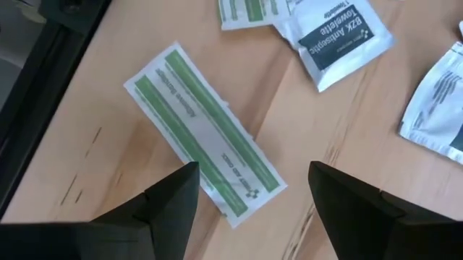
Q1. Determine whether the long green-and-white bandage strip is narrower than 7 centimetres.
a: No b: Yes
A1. b: Yes

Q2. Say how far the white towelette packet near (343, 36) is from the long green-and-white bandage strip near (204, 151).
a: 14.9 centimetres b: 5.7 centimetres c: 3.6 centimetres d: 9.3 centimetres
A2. d: 9.3 centimetres

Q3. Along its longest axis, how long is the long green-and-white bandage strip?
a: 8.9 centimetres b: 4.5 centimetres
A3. a: 8.9 centimetres

